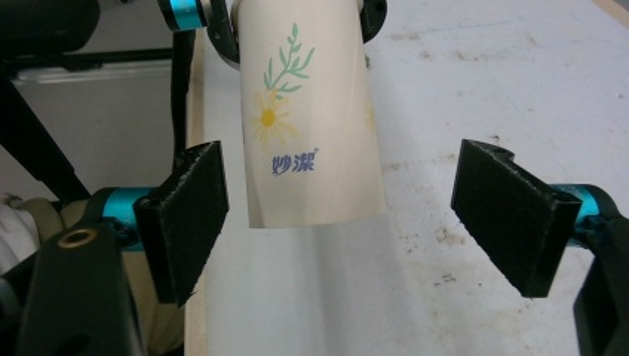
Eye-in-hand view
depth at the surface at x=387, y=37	14.8 inches.
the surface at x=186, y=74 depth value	13.7 inches.
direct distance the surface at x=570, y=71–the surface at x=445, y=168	8.3 inches.
